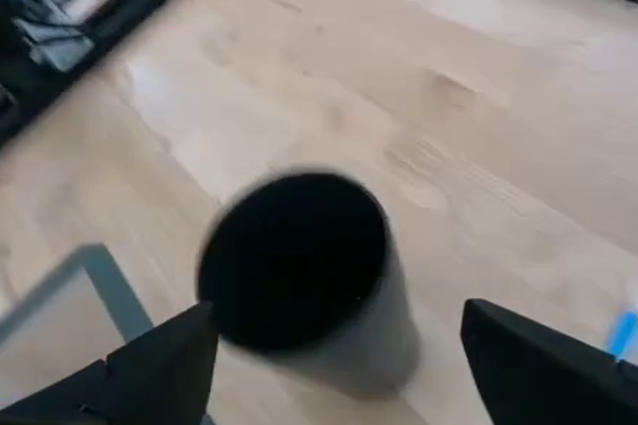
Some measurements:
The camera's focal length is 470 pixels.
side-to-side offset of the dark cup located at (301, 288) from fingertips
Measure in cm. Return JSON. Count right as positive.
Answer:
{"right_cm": -0.6}
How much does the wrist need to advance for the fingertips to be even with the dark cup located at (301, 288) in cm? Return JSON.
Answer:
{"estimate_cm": 10.9}
